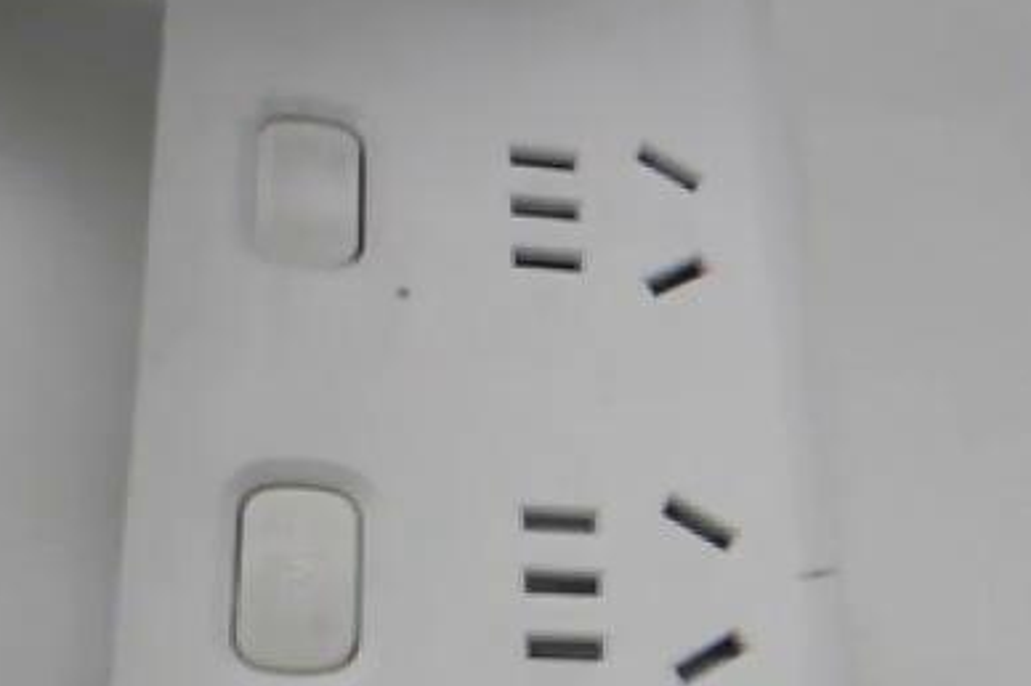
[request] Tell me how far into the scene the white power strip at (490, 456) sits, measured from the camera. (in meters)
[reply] about 0.114 meters
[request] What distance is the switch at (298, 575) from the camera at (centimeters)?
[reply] about 10.8 centimeters
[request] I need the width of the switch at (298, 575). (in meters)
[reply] about 0.010 meters
